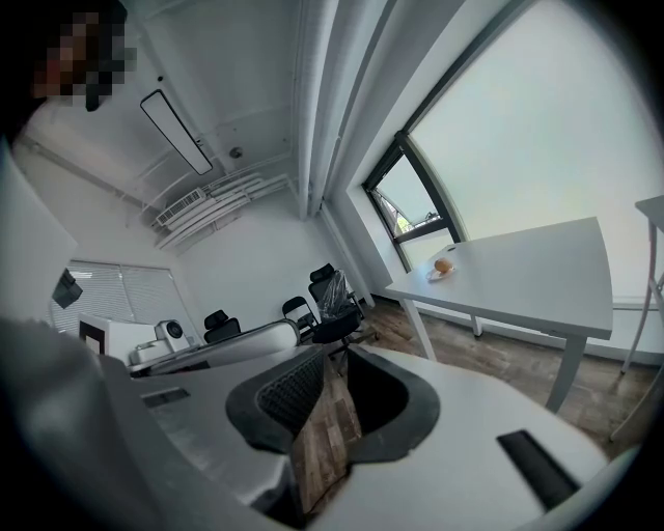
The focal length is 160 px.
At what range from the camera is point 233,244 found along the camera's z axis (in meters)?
2.624

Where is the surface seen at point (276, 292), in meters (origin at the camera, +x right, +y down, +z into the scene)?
(-1.035, 0.521, 2.687)

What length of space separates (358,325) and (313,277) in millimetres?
938

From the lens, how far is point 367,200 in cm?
201.0

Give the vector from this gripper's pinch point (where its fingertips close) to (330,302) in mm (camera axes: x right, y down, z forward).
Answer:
(-40, 408, 1739)

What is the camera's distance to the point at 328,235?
116.28 inches

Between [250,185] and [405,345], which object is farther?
[250,185]

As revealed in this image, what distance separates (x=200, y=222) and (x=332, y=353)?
2.931 metres

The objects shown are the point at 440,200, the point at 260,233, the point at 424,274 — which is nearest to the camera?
the point at 424,274

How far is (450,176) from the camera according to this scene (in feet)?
3.235

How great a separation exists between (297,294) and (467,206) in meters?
2.659

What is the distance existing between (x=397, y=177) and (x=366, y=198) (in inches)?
20.54

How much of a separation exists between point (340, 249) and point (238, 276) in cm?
193.5

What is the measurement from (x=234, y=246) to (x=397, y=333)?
2.962 m

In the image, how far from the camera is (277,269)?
107.37 inches

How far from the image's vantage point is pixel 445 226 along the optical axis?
1.190m

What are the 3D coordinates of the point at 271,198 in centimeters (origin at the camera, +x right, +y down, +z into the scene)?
(-122.4, -127.0, 280.1)

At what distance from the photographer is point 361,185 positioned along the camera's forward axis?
2017 mm

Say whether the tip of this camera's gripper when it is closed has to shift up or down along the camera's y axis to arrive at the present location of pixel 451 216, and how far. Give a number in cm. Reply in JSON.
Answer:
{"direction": "up", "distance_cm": 45.0}

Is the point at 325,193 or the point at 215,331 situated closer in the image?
the point at 215,331

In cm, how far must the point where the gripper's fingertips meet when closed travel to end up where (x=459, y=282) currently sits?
59.5

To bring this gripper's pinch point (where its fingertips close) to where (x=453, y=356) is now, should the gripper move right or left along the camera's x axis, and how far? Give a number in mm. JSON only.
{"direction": "right", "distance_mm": 884}

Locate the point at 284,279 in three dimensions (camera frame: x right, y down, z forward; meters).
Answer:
(-0.889, 0.280, 2.734)

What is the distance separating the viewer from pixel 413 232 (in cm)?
162.4

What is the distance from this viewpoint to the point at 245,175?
238.8 cm

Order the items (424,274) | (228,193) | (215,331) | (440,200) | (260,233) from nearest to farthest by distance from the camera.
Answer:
(424,274) → (440,200) → (215,331) → (228,193) → (260,233)

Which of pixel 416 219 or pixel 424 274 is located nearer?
pixel 424 274
